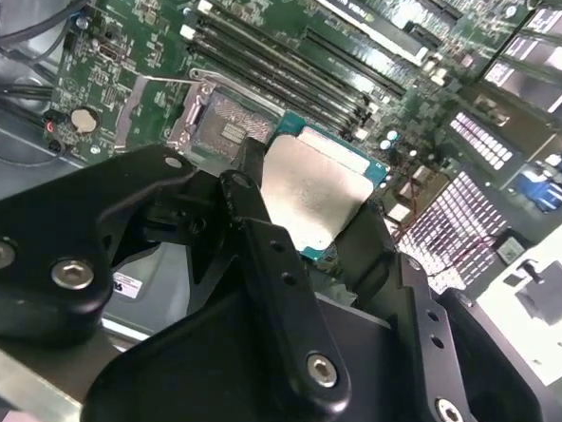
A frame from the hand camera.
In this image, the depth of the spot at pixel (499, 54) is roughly 10.9 in.
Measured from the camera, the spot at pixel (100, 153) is 13.0 in away.
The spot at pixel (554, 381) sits 20.8 in from the camera.
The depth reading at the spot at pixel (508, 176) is 8.4 in.
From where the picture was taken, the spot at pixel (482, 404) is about 3.6 in away.
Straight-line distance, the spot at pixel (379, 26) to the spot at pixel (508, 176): 4.4 in.
